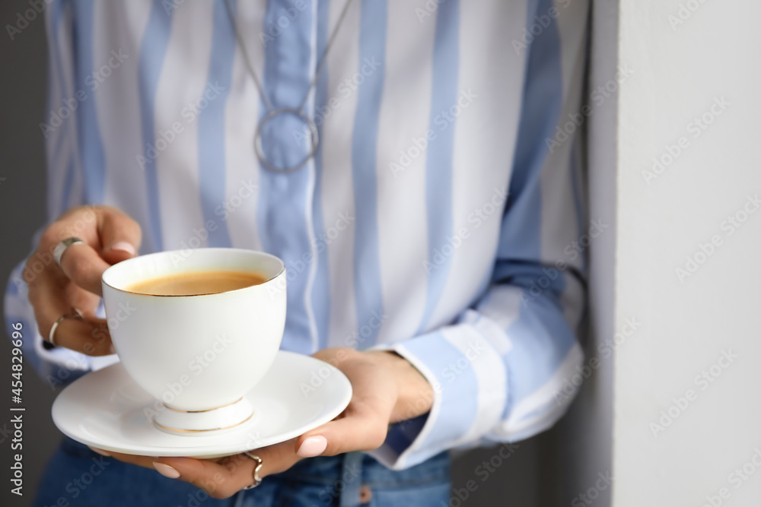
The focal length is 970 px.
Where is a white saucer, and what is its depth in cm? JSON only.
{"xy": [269, 423], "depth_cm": 47.5}
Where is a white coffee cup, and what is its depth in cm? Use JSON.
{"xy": [198, 334], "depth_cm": 44.3}
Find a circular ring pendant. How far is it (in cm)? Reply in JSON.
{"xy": [272, 117], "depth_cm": 59.7}
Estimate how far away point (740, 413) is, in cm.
51.4
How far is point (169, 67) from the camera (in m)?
0.610
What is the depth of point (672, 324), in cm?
51.0
